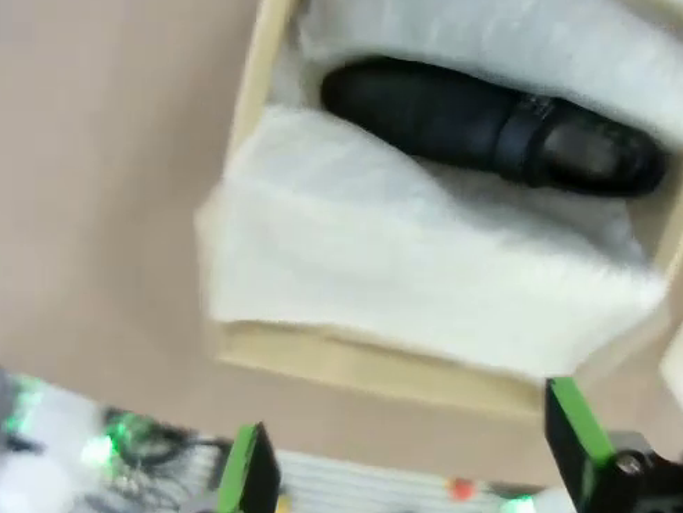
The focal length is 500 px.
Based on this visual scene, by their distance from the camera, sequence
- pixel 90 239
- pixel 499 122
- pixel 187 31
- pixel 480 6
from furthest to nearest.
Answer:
1. pixel 90 239
2. pixel 187 31
3. pixel 499 122
4. pixel 480 6

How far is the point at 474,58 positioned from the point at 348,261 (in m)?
0.165

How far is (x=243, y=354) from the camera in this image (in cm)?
47.0

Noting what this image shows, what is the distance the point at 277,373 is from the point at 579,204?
1.118ft

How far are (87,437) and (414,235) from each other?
60.5 centimetres

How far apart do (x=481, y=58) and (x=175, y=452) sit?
692mm

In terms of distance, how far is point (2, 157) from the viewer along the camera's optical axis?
16.96 inches

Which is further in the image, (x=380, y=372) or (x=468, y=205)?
(x=380, y=372)

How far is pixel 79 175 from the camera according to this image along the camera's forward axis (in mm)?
438

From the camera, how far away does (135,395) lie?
0.544m

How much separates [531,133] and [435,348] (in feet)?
0.747

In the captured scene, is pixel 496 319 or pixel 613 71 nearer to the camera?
pixel 613 71

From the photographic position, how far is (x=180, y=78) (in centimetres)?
40.0

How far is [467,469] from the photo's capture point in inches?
22.53

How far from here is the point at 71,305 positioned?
497 millimetres

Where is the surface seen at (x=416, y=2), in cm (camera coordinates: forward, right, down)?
(29.2, 4.6, -16.2)

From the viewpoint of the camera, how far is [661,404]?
526mm

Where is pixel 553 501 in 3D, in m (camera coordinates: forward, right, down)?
(0.723, 0.350, 0.412)

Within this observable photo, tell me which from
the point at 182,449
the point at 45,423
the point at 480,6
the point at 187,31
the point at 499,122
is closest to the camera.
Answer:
the point at 480,6

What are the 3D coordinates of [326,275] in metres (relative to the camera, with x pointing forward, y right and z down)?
(0.379, -0.012, 0.014)

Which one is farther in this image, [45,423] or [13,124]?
[45,423]

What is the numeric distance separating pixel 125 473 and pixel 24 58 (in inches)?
23.97

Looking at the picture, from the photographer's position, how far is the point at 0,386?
1756mm
